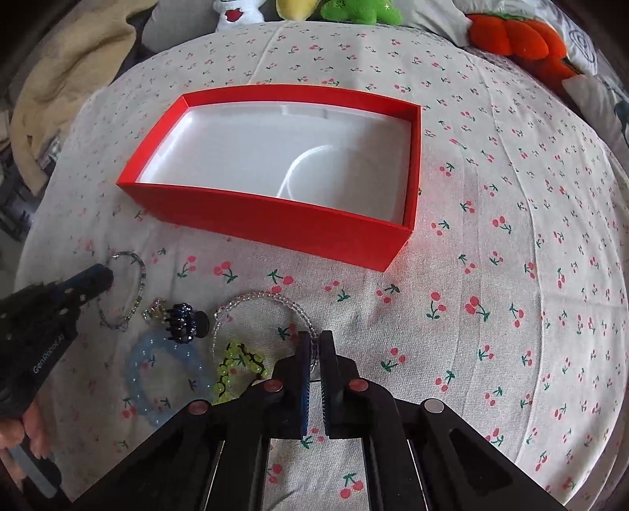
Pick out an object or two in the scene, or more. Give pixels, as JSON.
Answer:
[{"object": "blue bead bracelet", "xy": [157, 377]}, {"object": "clear beaded bracelet", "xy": [271, 300]}]

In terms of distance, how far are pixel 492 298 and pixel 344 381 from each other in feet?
0.376

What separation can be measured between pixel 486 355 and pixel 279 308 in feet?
0.416

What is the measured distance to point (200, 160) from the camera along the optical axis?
0.437 ft

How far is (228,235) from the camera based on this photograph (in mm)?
152

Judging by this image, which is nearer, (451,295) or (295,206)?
(295,206)

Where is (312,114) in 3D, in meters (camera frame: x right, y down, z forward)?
(-0.002, -0.105, 0.131)

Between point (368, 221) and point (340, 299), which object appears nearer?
point (368, 221)

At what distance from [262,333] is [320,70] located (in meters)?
0.275

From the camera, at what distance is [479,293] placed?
12.8 centimetres

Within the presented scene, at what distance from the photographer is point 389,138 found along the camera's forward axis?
0.121 m

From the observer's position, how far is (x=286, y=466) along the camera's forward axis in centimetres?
10.3

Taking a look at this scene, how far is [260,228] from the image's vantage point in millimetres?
125

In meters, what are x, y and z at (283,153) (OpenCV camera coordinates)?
(-0.019, -0.072, 0.128)

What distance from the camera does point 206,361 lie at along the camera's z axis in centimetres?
12.6

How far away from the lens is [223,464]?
0.043 metres

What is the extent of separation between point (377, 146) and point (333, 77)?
15.7 centimetres
